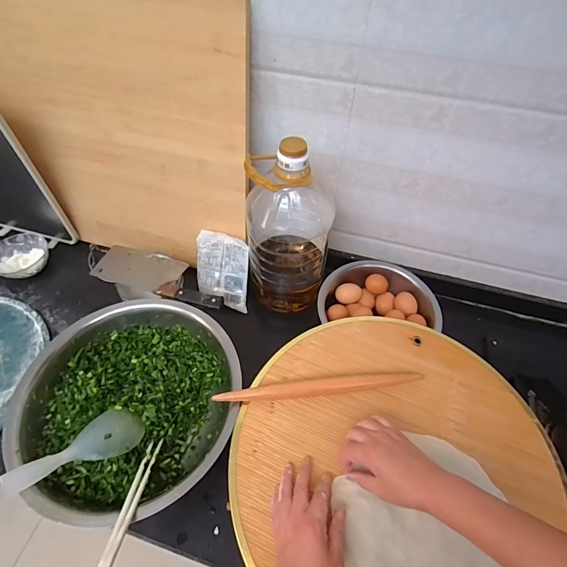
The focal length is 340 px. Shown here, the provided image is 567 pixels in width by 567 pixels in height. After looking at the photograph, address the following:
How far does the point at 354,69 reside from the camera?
1.665ft

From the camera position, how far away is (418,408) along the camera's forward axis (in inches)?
20.80

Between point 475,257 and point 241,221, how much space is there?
19.16 inches

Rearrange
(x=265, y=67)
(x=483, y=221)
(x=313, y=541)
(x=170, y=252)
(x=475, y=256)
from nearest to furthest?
(x=313, y=541) → (x=265, y=67) → (x=483, y=221) → (x=475, y=256) → (x=170, y=252)

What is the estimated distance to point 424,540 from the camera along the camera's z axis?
417 millimetres

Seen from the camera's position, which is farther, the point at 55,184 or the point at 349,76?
the point at 55,184

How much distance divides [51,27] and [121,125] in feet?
0.548

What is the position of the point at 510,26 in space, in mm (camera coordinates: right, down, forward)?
(280, -317, 425)

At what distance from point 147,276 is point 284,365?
34.5cm

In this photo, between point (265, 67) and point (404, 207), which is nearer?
point (265, 67)

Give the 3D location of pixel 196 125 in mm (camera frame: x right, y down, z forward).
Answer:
(-149, -269, 587)

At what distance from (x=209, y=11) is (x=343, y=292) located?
20.49 inches

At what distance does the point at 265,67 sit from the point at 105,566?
68.9 cm

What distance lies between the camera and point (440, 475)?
38.5 cm

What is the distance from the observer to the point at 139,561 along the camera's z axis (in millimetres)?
1064

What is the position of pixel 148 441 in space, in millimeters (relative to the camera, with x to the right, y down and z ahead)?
(-218, 255, 558)

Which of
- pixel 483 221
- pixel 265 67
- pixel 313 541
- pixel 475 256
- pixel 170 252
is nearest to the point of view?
pixel 313 541

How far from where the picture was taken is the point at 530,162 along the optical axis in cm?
53.8

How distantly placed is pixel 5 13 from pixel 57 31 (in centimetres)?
9.1

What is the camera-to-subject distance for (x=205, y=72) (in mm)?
531

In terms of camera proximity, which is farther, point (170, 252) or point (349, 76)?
point (170, 252)

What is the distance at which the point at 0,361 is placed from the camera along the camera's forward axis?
668 millimetres

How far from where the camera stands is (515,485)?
46.7 centimetres
